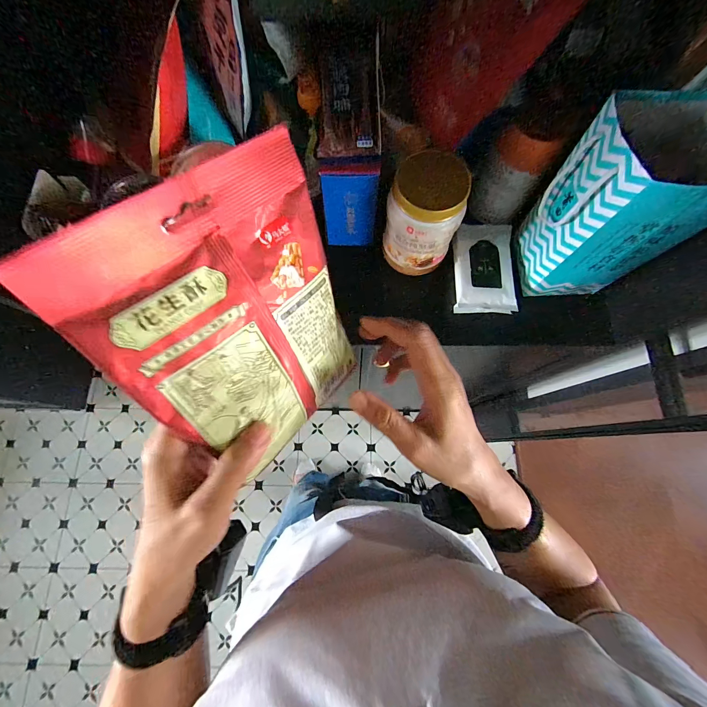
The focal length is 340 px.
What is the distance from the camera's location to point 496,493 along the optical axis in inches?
10.41

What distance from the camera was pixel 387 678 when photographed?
0.615ft

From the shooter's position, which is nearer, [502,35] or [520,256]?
[502,35]

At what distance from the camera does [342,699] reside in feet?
0.593

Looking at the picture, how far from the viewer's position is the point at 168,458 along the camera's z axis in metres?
0.193

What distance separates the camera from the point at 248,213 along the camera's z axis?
18.6cm

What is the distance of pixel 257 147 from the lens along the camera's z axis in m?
0.184

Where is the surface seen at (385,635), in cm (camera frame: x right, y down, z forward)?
(2.0, 18.0, 21.4)

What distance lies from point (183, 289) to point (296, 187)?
0.302ft

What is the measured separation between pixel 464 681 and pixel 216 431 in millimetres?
194

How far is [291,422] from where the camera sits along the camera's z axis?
0.237 metres

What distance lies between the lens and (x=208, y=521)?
0.191 m

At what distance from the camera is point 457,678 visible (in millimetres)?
183

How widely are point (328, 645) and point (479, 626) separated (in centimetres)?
9.6

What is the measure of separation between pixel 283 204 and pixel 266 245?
28 mm

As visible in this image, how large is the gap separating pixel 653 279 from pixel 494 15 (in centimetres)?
39.6

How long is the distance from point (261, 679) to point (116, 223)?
26.4cm

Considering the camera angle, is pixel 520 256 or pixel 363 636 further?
pixel 520 256

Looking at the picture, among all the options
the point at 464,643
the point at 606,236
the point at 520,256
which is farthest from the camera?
the point at 520,256

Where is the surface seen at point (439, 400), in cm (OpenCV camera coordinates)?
(6.1, 3.4, 23.8)

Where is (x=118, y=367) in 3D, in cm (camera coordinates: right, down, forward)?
(-11.3, 0.7, 16.2)

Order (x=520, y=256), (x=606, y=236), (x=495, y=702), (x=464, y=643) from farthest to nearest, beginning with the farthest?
(x=520, y=256), (x=606, y=236), (x=464, y=643), (x=495, y=702)

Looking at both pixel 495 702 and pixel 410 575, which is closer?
pixel 495 702
